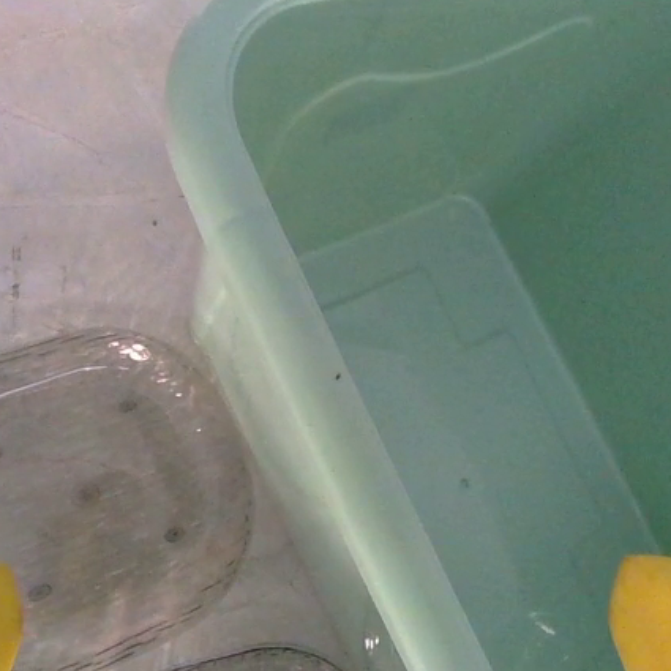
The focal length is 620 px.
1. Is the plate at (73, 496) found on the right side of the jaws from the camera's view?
No
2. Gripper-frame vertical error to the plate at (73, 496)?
4.4 in down
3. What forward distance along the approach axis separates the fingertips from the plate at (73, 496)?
6.4 in
